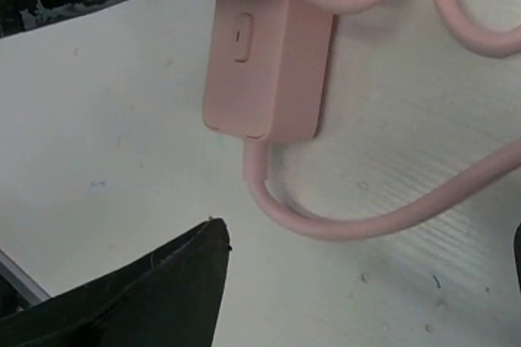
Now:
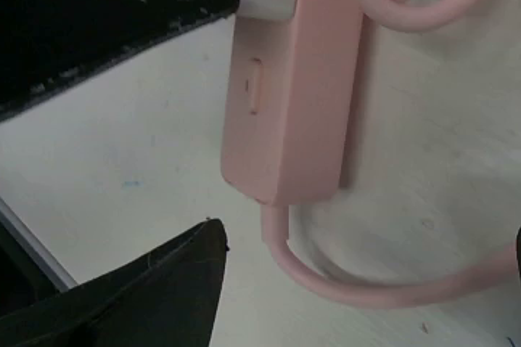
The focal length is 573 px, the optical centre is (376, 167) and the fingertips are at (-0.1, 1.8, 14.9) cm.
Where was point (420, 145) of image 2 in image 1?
[355, 119]
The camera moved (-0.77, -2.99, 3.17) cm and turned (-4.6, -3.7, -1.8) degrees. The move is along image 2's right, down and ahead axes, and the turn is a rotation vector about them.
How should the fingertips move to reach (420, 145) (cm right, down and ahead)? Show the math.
Same point in image 1: (355, 119)
Lens distortion: small
With the camera's turn undone = (355, 119) rotated by (4.6, 3.7, 1.8) degrees = (394, 72)
Shift in y = 72 - 145 = -73 px
Pixels from centre = 72 - 167 = -95 px
Depth = (focal length · move down - pixels from centre · move ahead) / shift = (573 · (-2.99) - (-95) · 3.17) / (-73) = (-1713.27 - (-301.15)) / (-73) = -1412.12 / (-73) = 19.3 cm
Right of the camera = (x - centre x) · depth / focal length = (420 - 376) · 19.3 / 573 = 1.5 cm
Down from the camera = (y - centre y) · depth / focal length = (145 - 167) · 19.3 / 573 = -0.7 cm
Offset = (right, down, depth) - fingertips = (1.5, -0.7, 19.3) - (-0.1, 1.8, 14.9) = (1.6, -2.5, 4.4) cm
Between the fingers? no
